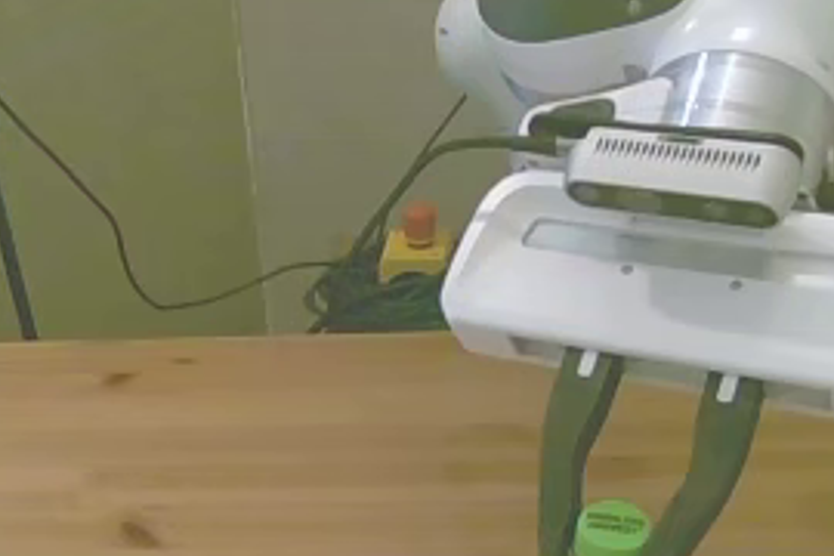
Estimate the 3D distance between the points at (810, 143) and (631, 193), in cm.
7.3
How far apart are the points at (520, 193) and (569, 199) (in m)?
0.022
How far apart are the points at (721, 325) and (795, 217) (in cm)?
5.4
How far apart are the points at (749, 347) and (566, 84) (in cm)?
16.5
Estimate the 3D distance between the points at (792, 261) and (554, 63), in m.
0.146
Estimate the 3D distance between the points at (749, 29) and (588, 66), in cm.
7.5
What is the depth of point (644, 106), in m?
0.502
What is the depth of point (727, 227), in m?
0.488
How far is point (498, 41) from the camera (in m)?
0.554
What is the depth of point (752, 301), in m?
0.474
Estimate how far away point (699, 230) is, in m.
0.494
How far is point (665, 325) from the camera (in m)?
0.483
